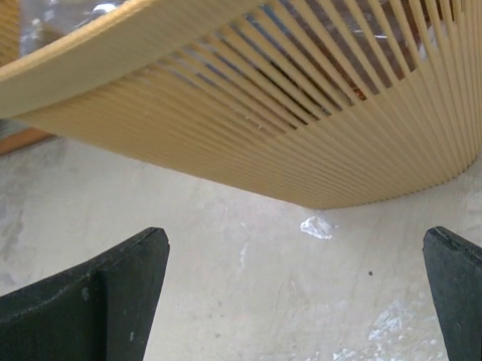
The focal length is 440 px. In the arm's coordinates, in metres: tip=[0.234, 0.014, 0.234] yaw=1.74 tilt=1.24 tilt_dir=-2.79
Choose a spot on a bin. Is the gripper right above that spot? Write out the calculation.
Bin: at (280, 75)
Spot straight below the gripper: (432, 284)
Error right in the picture ≈ 0.004 m
Error up in the picture ≈ 0.052 m
Picture right, in the arm's axes = (cos(yaw), sin(yaw)) = (cos(1.74), sin(1.74)) = (-0.168, 0.986)
Picture up, in the arm's axes = (-sin(yaw), cos(yaw)) = (-0.986, -0.168)
Move = error right × picture right + error up × picture up = 0.004 × (-0.168, 0.986) + 0.052 × (-0.986, -0.168) = (-0.052, -0.005) m
Target = tip + move = (0.234, 0.014) + (-0.052, -0.005) = (0.182, 0.009) m
Distance to move = √((-0.052)² + (-0.005)²) = 0.052 m
Lined up (within 0.02 m)? 0.052 ≥ 0.02, so no
